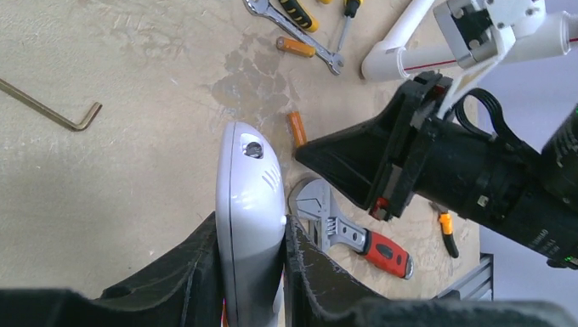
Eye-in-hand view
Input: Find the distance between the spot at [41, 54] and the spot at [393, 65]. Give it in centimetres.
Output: Estimated: 30.9 cm.
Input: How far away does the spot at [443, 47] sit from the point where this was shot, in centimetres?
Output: I'd estimate 34.9 cm.
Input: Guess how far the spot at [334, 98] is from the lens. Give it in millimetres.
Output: Around 380 mm.
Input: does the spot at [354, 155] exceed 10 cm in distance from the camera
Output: yep
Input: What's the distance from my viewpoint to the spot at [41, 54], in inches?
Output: I'd say 7.4 in.
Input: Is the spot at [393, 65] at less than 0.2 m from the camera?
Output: nope
